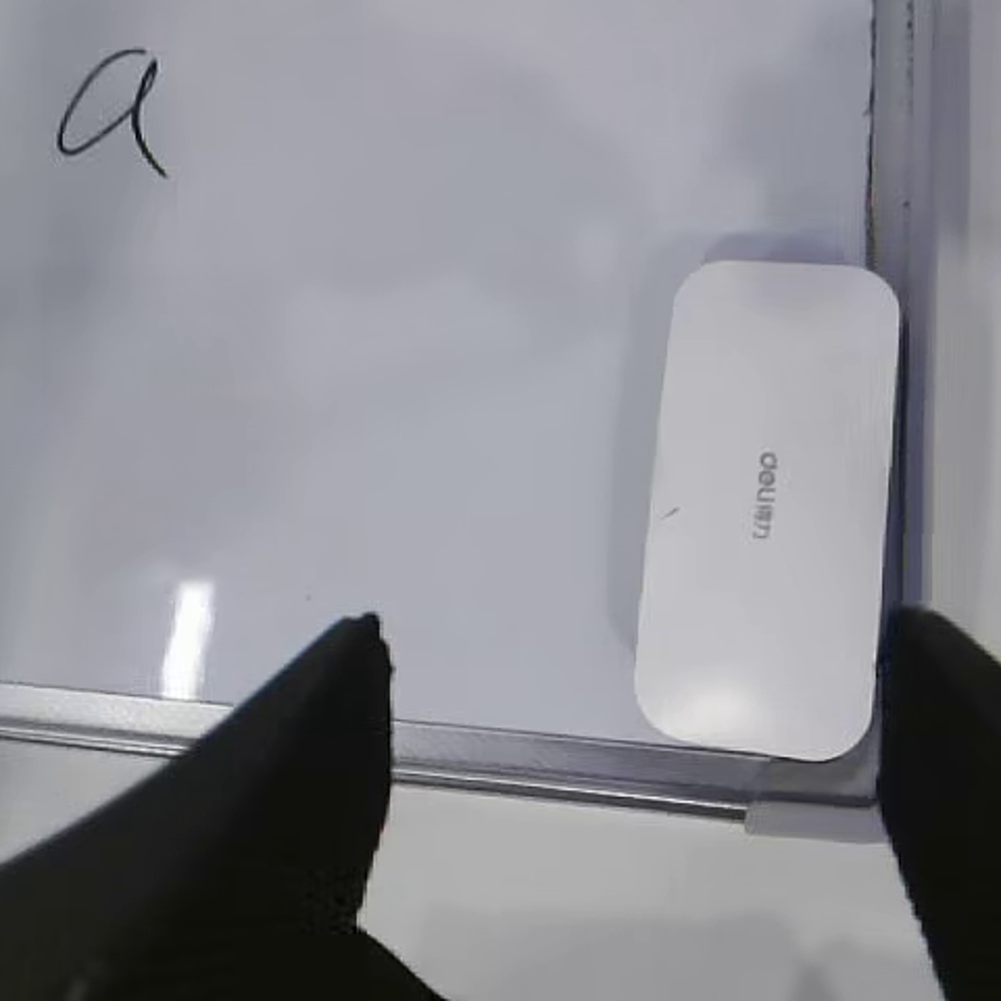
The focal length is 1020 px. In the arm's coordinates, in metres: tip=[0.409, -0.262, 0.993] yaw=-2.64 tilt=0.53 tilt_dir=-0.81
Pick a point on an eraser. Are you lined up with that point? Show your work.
Eraser: pixel (770, 532)
Where the gripper would land: (704, 607)
Error right in the picture ≈ 0.018 m
Error up in the picture ≈ 0.020 m
Picture right, in the arm's axes = (cos(yaw), sin(yaw)) = (cos(-2.64), sin(-2.64)) = (-0.877, -0.481)
Picture up, in the arm's axes = (-sin(yaw), cos(yaw)) = (0.481, -0.877)
Move = error right × picture right + error up × picture up = 0.018 × (-0.877, -0.481) + 0.020 × (0.481, -0.877) = (-0.006, -0.026) m
New position = tip + move = (0.409, -0.262) + (-0.006, -0.026) = (0.403, -0.288) m
Distance to move = √((-0.006)² + (-0.026)²) = 0.027 m
Lined up (within 0.02 m)? 0.027 ≥ 0.02, so no
